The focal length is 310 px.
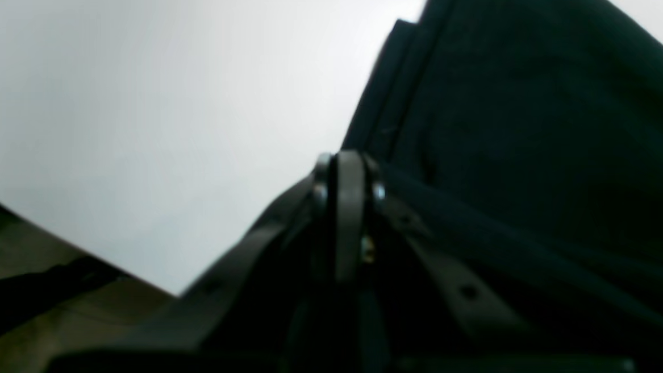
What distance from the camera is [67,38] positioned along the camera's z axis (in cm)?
13.5

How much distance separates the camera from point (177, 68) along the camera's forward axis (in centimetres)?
13.6

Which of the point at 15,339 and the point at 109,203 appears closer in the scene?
the point at 109,203

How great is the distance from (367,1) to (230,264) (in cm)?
12.5

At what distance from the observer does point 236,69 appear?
0.445ft

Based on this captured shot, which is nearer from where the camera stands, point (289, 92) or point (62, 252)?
point (289, 92)

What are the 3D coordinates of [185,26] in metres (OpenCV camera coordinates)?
(-0.063, -0.069, 0.136)

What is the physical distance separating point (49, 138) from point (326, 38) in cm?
12.8

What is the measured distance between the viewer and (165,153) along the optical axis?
13.6 cm

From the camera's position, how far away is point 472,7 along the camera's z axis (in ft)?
0.449

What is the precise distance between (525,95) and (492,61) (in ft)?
0.078

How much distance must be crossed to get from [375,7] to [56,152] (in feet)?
0.500

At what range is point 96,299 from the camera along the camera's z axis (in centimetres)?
82.7

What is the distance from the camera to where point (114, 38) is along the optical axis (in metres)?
0.136

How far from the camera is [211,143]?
5.33 inches

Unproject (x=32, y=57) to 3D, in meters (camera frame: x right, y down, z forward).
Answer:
(-0.129, -0.056, 0.135)

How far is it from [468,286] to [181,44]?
144 millimetres

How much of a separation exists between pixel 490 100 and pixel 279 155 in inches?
4.07

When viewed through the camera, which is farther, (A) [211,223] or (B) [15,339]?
(B) [15,339]

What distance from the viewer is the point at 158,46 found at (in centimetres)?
13.6

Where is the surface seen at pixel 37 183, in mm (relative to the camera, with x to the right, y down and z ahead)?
(-127, -1, 135)
